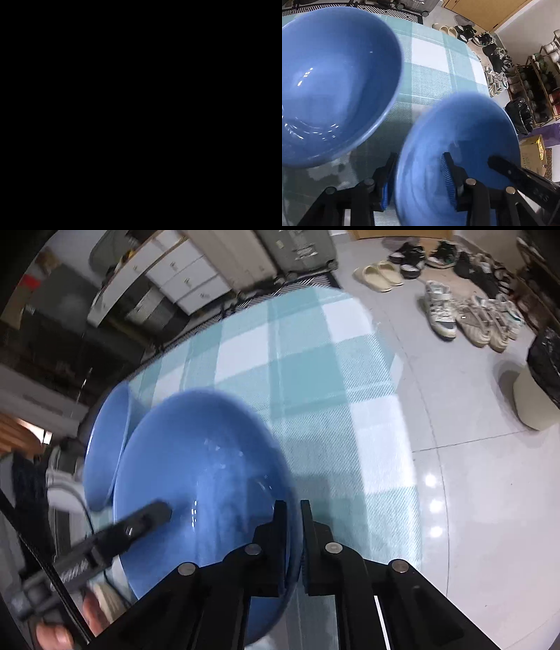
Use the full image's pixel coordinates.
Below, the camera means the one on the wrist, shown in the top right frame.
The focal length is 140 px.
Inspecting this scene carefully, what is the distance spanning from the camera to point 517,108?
0.689 meters

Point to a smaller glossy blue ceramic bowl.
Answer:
(466, 133)

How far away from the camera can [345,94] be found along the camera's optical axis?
0.153 metres

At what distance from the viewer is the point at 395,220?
0.136 metres

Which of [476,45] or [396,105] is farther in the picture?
[476,45]

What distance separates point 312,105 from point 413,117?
143mm

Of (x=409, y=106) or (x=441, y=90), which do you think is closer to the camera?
(x=409, y=106)

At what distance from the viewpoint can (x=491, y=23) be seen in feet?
4.807

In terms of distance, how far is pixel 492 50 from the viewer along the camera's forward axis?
1.258m

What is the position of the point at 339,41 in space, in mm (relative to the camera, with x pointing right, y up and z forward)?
(-102, 93, 131)

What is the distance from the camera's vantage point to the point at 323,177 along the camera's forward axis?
4.66 inches

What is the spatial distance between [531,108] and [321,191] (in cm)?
143.4

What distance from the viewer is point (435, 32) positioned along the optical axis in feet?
0.941

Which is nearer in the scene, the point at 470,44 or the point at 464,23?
the point at 470,44

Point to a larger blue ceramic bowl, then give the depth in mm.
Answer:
(318, 80), 139 mm

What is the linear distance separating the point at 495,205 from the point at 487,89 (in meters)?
0.293

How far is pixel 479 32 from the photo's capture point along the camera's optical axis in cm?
145.1

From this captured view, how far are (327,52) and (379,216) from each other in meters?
0.225

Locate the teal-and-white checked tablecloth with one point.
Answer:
[433,62]

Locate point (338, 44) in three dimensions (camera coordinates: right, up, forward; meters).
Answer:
(-0.105, 0.090, 0.134)
